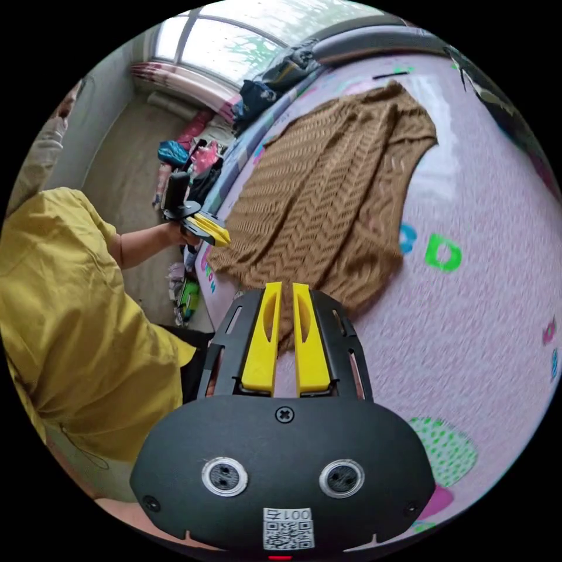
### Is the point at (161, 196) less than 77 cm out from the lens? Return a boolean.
false

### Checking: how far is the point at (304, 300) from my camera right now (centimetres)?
10.0 cm

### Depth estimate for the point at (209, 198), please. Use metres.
0.767 m

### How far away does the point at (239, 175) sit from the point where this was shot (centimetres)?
64.4 cm

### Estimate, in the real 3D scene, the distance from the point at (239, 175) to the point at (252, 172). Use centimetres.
17.2 cm

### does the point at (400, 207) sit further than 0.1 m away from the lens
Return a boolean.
true

